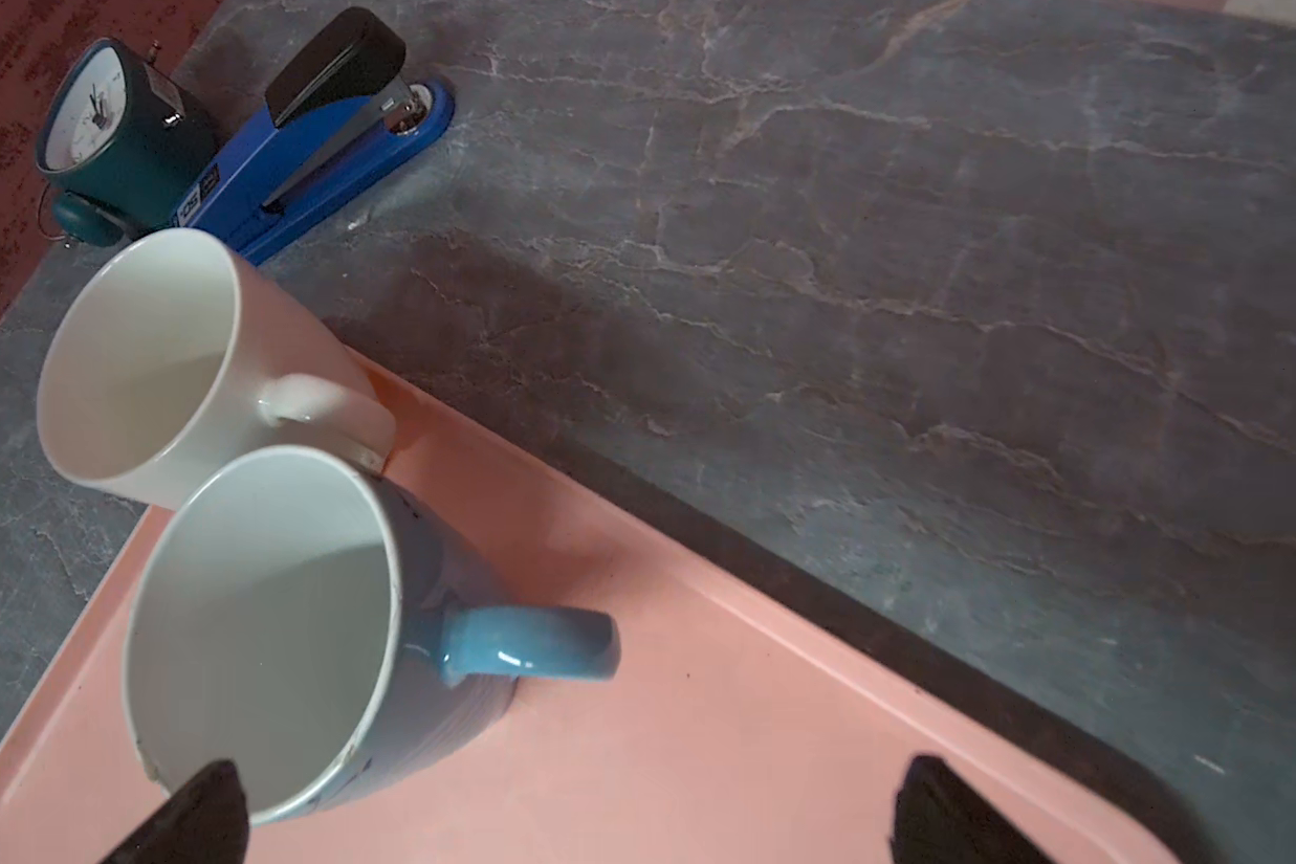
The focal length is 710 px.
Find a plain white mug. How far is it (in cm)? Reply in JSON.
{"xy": [158, 360], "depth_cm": 25.9}
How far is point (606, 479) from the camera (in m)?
0.263
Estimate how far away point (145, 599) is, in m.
0.184
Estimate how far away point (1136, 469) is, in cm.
20.4
